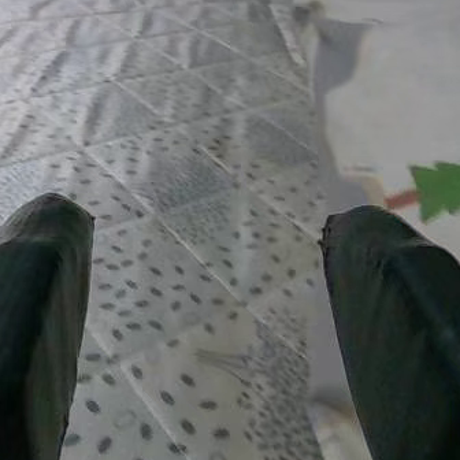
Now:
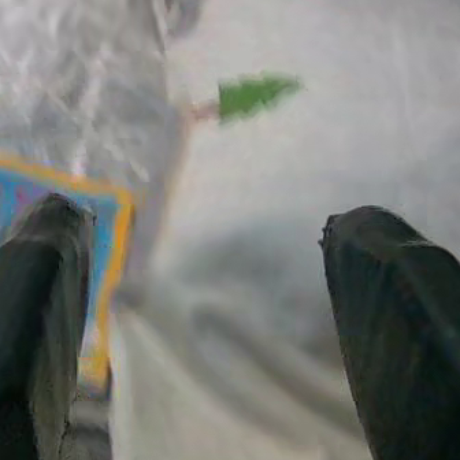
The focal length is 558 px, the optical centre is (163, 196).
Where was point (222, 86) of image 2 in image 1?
[417, 174]
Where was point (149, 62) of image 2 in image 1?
[287, 88]
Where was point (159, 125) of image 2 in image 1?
[312, 167]
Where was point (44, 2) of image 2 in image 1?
[171, 30]
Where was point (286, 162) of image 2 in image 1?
out of view
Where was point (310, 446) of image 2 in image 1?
out of view
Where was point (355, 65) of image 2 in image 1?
out of view
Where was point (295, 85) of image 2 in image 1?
out of view
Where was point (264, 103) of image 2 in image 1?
out of view
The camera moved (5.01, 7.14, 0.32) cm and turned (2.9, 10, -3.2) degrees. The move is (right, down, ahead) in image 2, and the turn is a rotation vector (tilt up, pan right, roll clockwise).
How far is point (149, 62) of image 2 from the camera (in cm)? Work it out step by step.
Match in image 1: (287, 88)
Lens distortion: small
With the camera's turn undone = (287, 88) rotated by (-2.9, -10, 3.2) degrees = (192, 123)
Parallax in y = 123 - 62 = 61 px
Pixels from centre = 123 - 196 = -73 px
Depth = (focal length × move down - pixels from centre × move ahead) / parallax = (558 × 7.14 - (-73) × 0.32) / 61 = (3984.12 - (-23.36)) / 61 = 4007.48 / 61 = 65.7 cm
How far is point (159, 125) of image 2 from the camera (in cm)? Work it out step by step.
Match in image 1: (312, 167)
Lens distortion: small
With the camera's turn undone = (312, 167) rotated by (-2.9, -10, 3.2) degrees = (212, 201)
Parallax in y = 201 - 125 = 76 px
Pixels from centre = 201 - 196 = 5 px
Depth = (focal length × move down - pixels from centre × move ahead) / parallax = (558 × 7.14 - 5 × 0.32) / 76 = (3984.12 - 1.6) / 76 = 3982.52 / 76 = 52.4 cm
